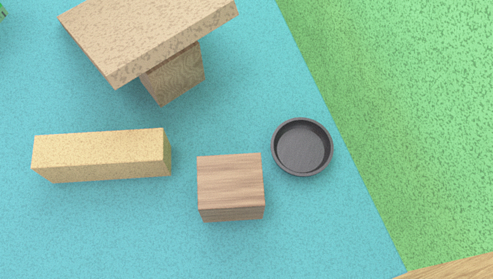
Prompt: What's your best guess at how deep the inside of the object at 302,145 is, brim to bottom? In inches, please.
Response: 0.5

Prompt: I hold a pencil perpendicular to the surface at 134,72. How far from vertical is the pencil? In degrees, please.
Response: 59

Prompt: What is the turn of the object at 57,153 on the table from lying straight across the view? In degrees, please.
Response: 4

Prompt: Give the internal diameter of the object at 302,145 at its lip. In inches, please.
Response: 2.6

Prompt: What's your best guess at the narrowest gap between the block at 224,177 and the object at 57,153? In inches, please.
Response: 1.4

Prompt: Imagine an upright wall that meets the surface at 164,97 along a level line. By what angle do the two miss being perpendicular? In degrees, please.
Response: 90

